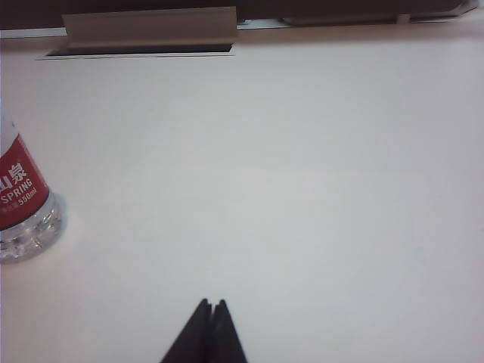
Measured from the fingertips, the bottle is 0.221 metres away.
